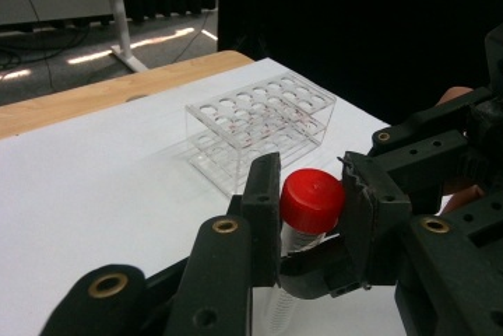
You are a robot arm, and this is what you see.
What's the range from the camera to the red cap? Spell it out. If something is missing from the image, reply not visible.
ninety-five millimetres
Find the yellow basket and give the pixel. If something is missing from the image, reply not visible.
not visible
